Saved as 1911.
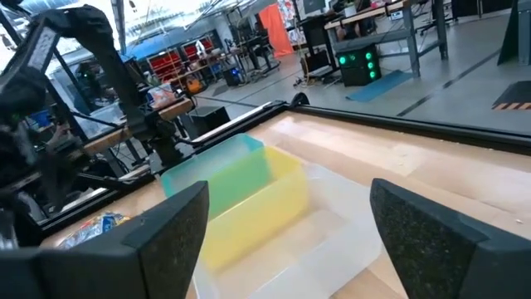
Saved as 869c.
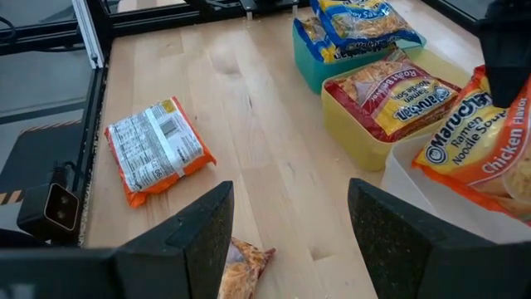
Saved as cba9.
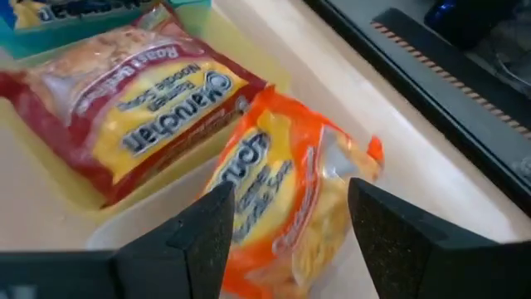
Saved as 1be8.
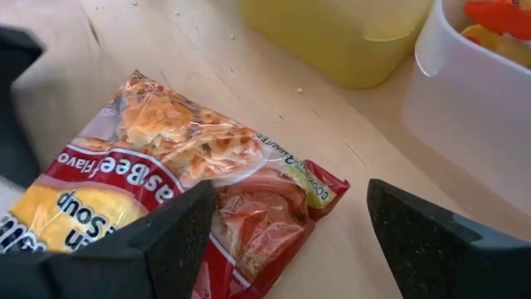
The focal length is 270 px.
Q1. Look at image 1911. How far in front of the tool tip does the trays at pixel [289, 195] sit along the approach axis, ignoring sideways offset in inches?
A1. 8 inches

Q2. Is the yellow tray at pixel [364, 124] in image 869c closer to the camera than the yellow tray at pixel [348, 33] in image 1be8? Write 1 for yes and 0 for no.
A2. 0

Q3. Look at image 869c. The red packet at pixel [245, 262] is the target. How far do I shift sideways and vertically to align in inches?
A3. 1 inch left / 5 inches down

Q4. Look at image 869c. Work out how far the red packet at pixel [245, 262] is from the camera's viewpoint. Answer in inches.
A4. 10 inches

